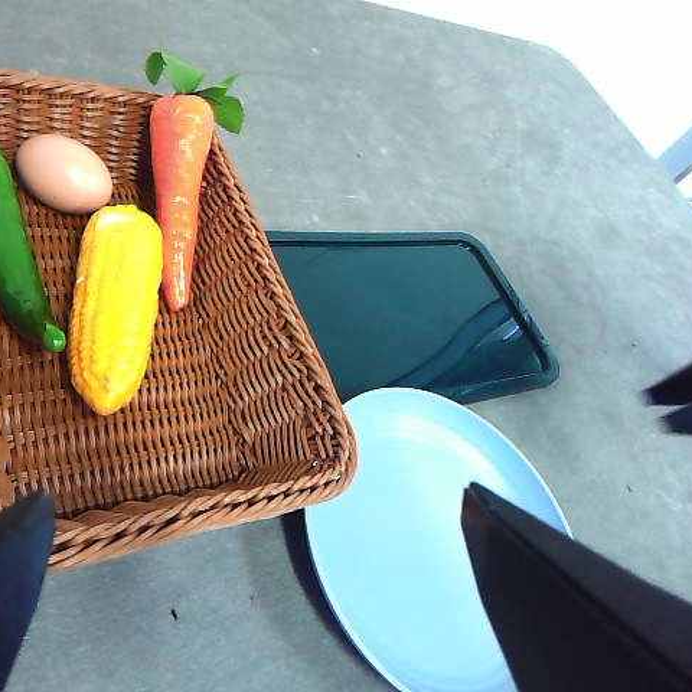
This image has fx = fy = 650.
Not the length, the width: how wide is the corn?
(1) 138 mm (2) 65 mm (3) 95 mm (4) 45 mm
4
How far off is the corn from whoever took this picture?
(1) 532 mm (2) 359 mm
2
